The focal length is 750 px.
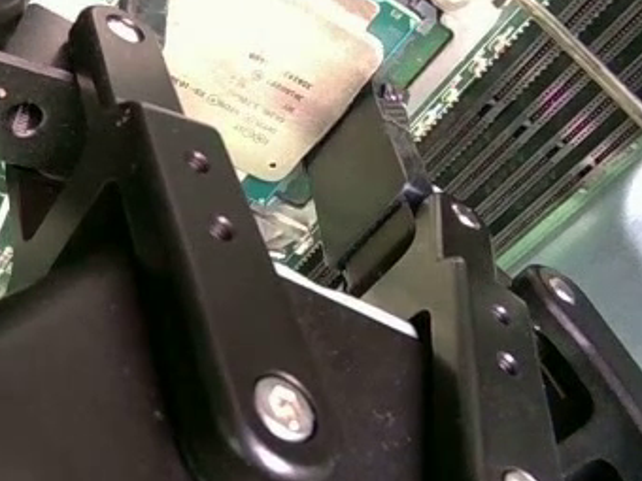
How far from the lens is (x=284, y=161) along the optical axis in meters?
0.16

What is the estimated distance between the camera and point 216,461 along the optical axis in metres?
0.07

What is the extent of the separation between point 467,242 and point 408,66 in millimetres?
46

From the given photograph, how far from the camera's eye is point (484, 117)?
16.5 cm

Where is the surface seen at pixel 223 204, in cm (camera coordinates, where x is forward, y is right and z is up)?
(8.7, -1.1, 0.4)

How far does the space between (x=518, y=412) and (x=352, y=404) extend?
0.02 m

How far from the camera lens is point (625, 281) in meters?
0.17

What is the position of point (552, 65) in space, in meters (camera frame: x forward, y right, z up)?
(0.158, 0.046, 0.036)

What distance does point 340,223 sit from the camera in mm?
148

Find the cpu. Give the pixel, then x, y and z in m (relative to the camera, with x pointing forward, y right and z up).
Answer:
(257, 61), at (0.140, -0.012, 0.034)

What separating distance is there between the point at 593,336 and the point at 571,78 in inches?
2.38

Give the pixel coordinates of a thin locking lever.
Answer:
(635, 117)

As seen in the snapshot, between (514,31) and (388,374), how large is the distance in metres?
0.09

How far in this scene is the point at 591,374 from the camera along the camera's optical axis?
120 millimetres

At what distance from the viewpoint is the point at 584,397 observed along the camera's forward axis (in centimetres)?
12.0

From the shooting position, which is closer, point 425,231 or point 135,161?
point 135,161

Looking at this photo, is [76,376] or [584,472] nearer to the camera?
[76,376]

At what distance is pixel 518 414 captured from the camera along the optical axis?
0.304ft

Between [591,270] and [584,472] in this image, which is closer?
[584,472]
